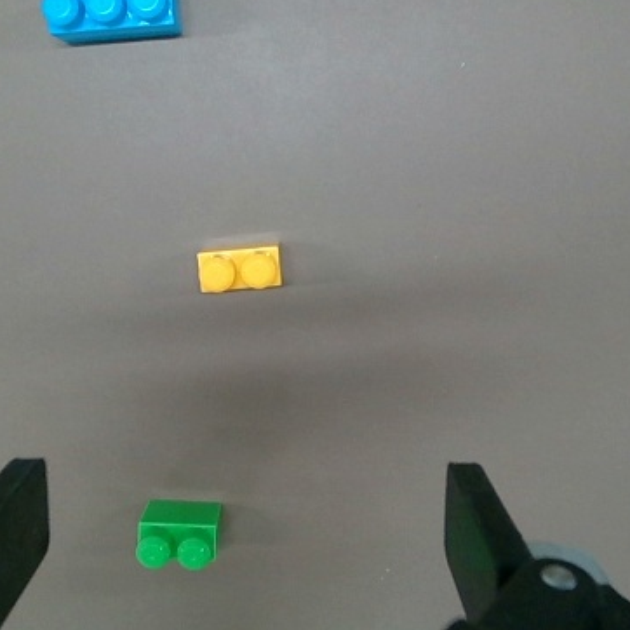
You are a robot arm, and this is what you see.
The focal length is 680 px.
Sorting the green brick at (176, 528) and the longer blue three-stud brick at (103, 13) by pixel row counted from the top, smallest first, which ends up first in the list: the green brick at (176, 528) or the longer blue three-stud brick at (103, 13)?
The longer blue three-stud brick.
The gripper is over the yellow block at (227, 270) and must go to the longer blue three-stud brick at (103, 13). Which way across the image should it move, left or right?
Left.
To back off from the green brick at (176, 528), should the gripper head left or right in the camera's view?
Right.
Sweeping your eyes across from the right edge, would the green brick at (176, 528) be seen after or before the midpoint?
After.
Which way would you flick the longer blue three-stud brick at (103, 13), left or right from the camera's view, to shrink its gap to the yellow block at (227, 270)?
Right.
